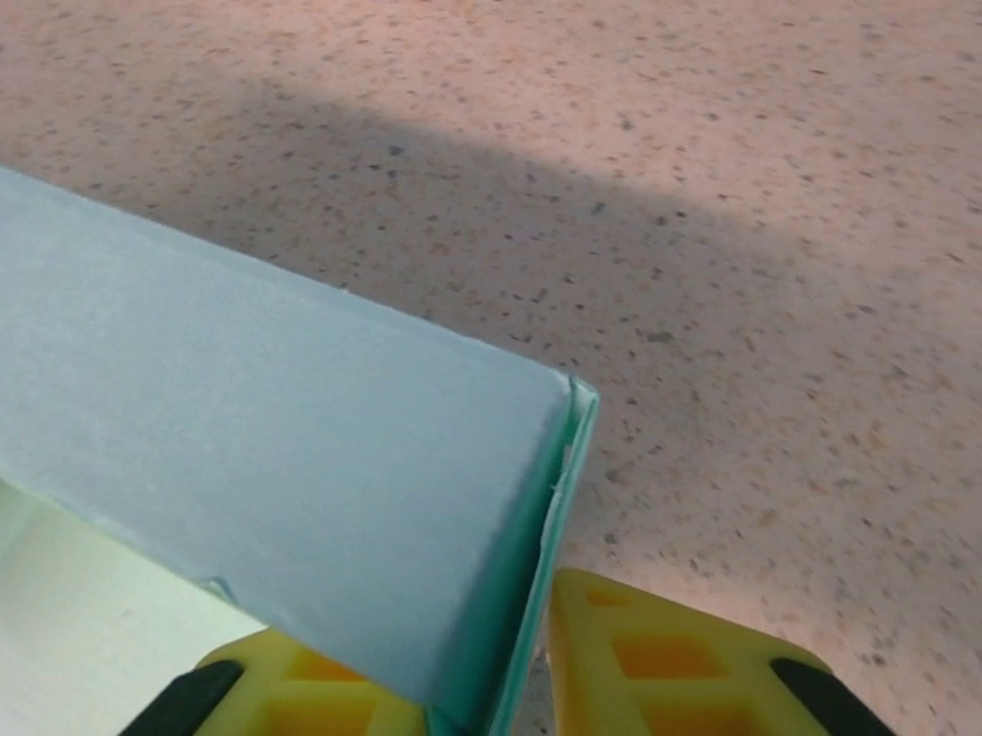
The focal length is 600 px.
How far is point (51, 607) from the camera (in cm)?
17.0
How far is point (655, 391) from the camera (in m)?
0.18
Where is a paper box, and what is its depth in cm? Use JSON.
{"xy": [339, 463], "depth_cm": 7.2}
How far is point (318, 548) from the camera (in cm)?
6.8
